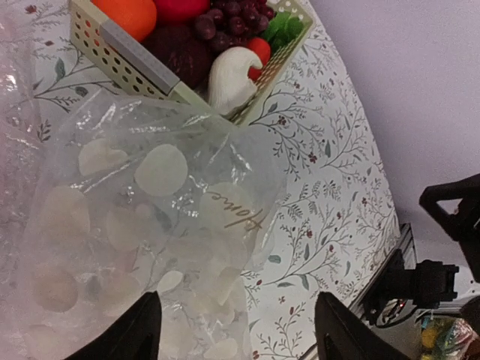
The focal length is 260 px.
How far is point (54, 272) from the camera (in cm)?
15.9
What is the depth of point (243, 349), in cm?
24.4
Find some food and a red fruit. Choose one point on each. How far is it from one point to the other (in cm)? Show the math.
Food: pixel (230, 67), depth ~ 23.0 cm
Red fruit: pixel (174, 11), depth ~ 22.5 cm
Gap across the image ~ 9.1 cm
Depth gap = 23.0 - 22.5 = 0.5 cm
Total distance = sqrt(gap across the image**2 + depth gap**2) = sqrt(9.1**2 + 0.5**2) = 9.1 cm
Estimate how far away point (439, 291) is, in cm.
31.5
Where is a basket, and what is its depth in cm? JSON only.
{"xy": [144, 69], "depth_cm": 17.4}
